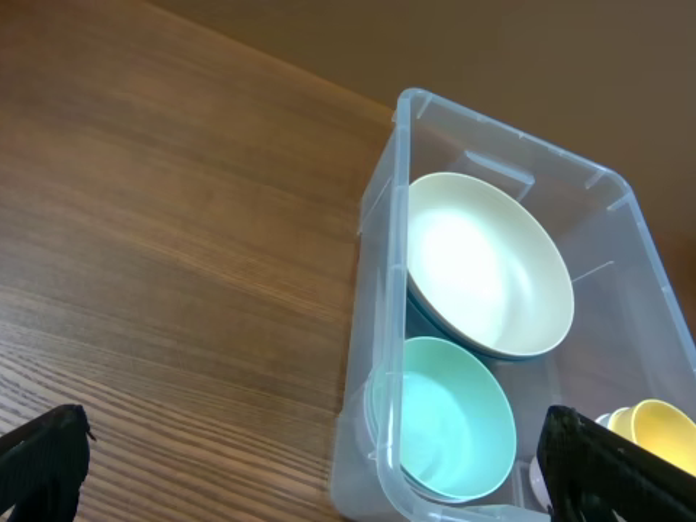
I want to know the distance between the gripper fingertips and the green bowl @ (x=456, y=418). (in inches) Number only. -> 13
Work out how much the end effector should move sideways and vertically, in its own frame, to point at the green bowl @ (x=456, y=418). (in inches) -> 5 right, then 9 down
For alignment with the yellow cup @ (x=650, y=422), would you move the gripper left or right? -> right
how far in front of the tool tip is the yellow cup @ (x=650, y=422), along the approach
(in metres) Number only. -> 0.18
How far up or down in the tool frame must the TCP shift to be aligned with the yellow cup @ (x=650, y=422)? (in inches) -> 7 down
